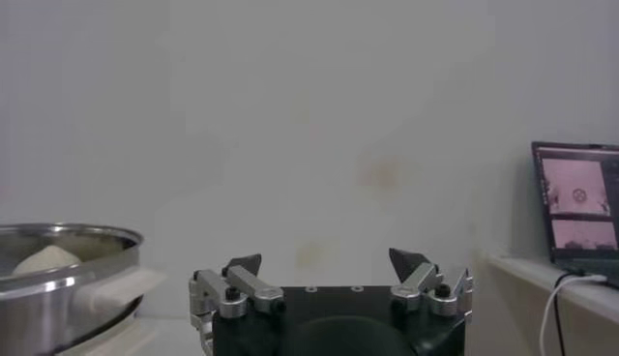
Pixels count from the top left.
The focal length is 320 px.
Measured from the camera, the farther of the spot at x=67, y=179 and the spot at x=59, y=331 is the spot at x=67, y=179.
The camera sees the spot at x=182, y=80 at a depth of 671 millimeters.
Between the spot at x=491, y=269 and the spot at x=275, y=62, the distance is 663 millimeters.
